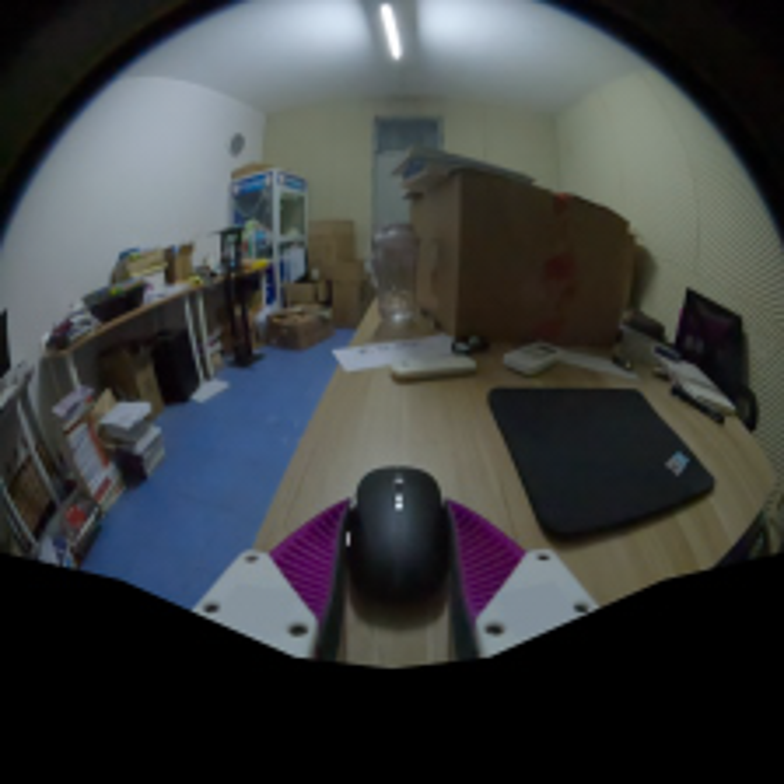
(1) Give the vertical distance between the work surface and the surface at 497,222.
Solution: 8.5 inches
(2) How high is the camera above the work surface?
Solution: 6.6 inches
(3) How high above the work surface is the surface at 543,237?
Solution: 8.0 inches
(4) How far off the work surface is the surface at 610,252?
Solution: 8.3 inches
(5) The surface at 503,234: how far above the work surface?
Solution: 7.7 inches
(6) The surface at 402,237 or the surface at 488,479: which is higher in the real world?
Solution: The surface at 402,237
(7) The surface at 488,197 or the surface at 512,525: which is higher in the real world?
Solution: The surface at 488,197
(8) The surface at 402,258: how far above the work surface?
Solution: 5.3 inches
